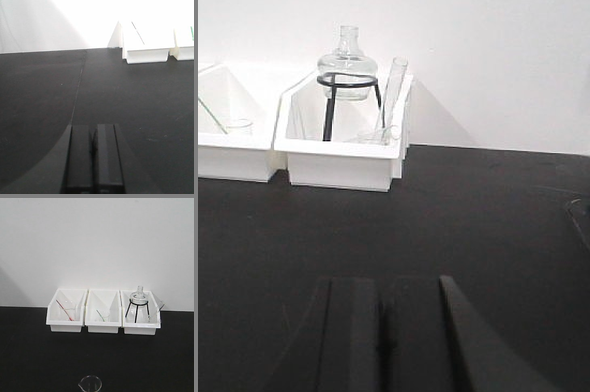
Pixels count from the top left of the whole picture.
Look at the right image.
How far is the surface at [227, 376] to the surface at [259, 122]?
A. 30.3 centimeters
B. 102.3 centimeters
C. 55.7 centimeters
D. 16.5 centimeters
C. 55.7 centimeters
So how far away from us is the surface at [377, 299] in this picture?
A. 10.5 centimeters
B. 20.8 centimeters
A. 10.5 centimeters
Does the surface at [392, 80] sit beyond the 49 centimeters mark from the camera?
A. Yes
B. No
A. Yes
Ranking the surface at [333, 9] and the surface at [227, 376] by distance from the camera, which comes out farther?
A. the surface at [333, 9]
B. the surface at [227, 376]
A. the surface at [333, 9]
Please identify which of the surface at [436, 255] and the surface at [205, 183] is nearest the camera.
A. the surface at [436, 255]
B. the surface at [205, 183]
A. the surface at [436, 255]
Distance from the surface at [436, 255] to the surface at [377, 299]?
A. 21.0 centimeters
B. 192.3 centimeters
C. 43.9 centimeters
D. 91.9 centimeters
C. 43.9 centimeters
What depth would a depth sensor at the camera report for the surface at [259, 122]?
A. 297.8 centimeters
B. 555.5 centimeters
C. 159.7 centimeters
D. 85.6 centimeters
D. 85.6 centimeters
